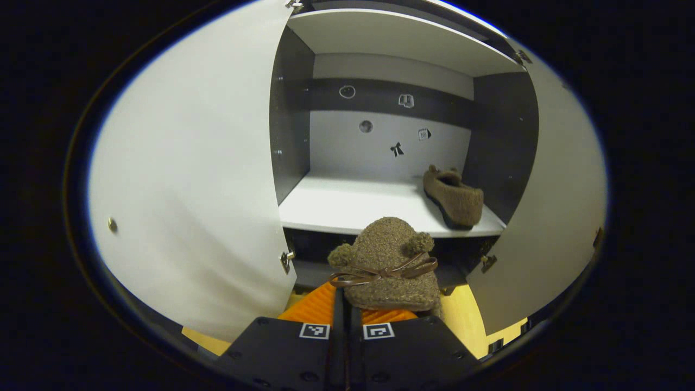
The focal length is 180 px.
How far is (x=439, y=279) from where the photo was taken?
13.96 inches

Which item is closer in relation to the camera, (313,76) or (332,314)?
(332,314)

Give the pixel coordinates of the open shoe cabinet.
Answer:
(396, 38)

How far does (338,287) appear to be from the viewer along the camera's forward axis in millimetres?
114

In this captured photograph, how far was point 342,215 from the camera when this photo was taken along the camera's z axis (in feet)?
0.981

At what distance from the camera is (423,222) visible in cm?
28.5

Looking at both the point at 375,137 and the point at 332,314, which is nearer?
the point at 332,314

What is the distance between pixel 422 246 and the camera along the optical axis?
0.115m

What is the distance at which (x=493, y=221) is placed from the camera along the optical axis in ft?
0.909

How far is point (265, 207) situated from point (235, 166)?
9.1 centimetres

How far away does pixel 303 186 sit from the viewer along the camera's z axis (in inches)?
16.09

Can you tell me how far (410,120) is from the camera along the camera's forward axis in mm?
419

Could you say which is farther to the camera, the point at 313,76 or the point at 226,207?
the point at 313,76

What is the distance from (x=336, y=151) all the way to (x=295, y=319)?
0.467m

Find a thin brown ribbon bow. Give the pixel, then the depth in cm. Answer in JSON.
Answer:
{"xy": [377, 275], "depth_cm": 10.8}

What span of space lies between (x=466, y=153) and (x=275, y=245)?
0.590 metres

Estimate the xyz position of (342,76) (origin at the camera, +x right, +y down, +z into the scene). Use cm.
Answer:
(-1.2, -37.3, 36.5)

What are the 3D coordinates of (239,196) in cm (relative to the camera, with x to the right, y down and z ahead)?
(-12.0, -0.1, 16.8)

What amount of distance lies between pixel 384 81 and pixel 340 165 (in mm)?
313
